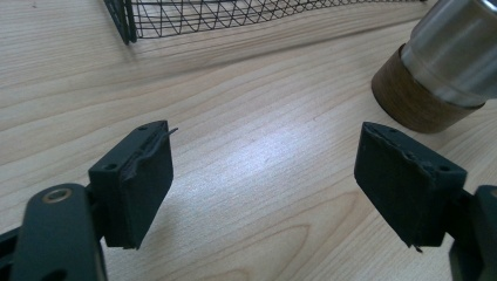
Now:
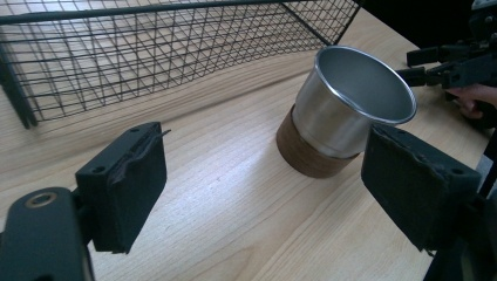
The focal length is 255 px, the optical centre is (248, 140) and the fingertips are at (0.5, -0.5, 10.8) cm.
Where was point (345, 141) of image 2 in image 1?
[480, 77]
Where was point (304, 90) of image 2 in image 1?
[432, 18]
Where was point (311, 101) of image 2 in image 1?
[446, 27]
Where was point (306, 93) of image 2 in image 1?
[438, 20]
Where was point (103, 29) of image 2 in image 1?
out of view
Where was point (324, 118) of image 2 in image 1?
[459, 49]
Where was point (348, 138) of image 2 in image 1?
[486, 73]
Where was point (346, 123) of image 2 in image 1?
[492, 52]
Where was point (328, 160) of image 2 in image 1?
[445, 108]
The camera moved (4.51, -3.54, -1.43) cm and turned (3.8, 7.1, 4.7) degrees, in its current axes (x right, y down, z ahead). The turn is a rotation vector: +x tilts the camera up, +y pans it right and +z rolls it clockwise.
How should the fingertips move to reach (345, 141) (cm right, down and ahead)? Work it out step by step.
Same point in image 1: (480, 77)
Lens distortion: small
Without the rotation = (480, 77) rotated by (-3.8, -7.1, -4.7) degrees = (421, 84)
Shift in x = 421 − 345 = 76 px
Pixels from centre = 421 − 248 = 173 px
Depth = (focal length × move right − pixels from centre × move ahead) / shift = (255 × 4.51 − 173 × (-1.43)) / 76 = (1150.05 − (-247.39)) / 76 = 1397.44 / 76 = 18.4 cm
Right of the camera = (x − centre x) × depth / focal length = (345 − 248) × 18.4 / 255 = 7.0 cm
Down from the camera = (y − centre y) × depth / focal length = (141 − 140) × 18.4 / 255 = 0.1 cm
From the fingertips = (right, down, depth) − fingertips = (7.0, 0.1, 18.4) − (0.5, -0.5, 10.8) = (6.5, 0.6, 7.6) cm
Between the fingers? no
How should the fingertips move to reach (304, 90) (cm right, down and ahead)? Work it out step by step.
Same point in image 1: (432, 18)
Lens distortion: small
Without the rotation = (432, 18) rotated by (-3.8, -7.1, -4.7) degrees = (375, 34)
Shift in x = 375 − 304 = 71 px
Pixels from centre = 375 − 248 = 127 px
Depth = (focal length × move right − pixels from centre × move ahead) / shift = (255 × 4.51 − 127 × (-1.43)) / 71 = (1150.05 − (-181.61)) / 71 = 1331.66 / 71 = 18.8 cm
Right of the camera = (x − centre x) × depth / focal length = (304 − 248) × 18.8 / 255 = 4.1 cm
Down from the camera = (y − centre y) × depth / focal length = (90 − 140) × 18.8 / 255 = -3.7 cm
From the fingertips = (right, down, depth) − fingertips = (4.1, -3.7, 18.8) − (0.5, -0.5, 10.8) = (3.6, -3.2, 8.0) cm
Between the fingers? no
